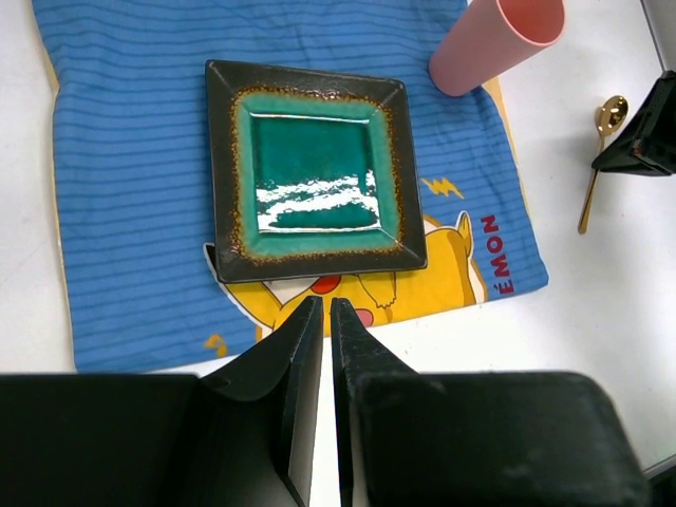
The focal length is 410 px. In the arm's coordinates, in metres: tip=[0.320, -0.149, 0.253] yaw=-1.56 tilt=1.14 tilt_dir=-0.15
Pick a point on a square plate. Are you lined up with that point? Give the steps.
Square plate: at (313, 158)
Spot straight below the gripper: (251, 333)
Gap right in the image ≈ 0.052 m
Gap up in the image ≈ 0.170 m
Image right, in the arm's axes = (cos(yaw), sin(yaw)) = (cos(-1.56), sin(-1.56)) = (0.011, -1.000)
Image up, in the arm's axes = (-sin(yaw), cos(yaw)) = (1.000, 0.011)
Move = gap right · image right + gap up · image up = 0.052 · (0.011, -1.000) + 0.170 · (1.000, 0.011) = (0.171, -0.050) m
New position = tip + move = (0.320, -0.149) + (0.171, -0.050) = (0.491, -0.199) m
Length of the move = √(0.171² + (-0.050)²) = 0.178 m
Lined up (within 0.02 m)? 0.178 ≥ 0.02, so no
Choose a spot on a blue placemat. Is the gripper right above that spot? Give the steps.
Blue placemat: at (132, 169)
Spot straight below the gripper: (251, 333)
Gap right in the image ≈ -0.110 m
Gap up in the image ≈ 0.139 m
Image right, in the arm's axes = (cos(yaw), sin(yaw)) = (cos(-1.56), sin(-1.56)) = (0.011, -1.000)
Image up, in the arm's axes = (-sin(yaw), cos(yaw)) = (1.000, 0.011)
Move = gap right · image right + gap up · image up = -0.110 · (0.011, -1.000) + 0.139 · (1.000, 0.011) = (0.138, 0.112) m
New position = tip + move = (0.320, -0.149) + (0.138, 0.112) = (0.458, -0.037) m
Length of the move = √(0.138² + 0.112²) = 0.178 m
Lined up (within 0.02 m)? 0.178 ≥ 0.02, so no
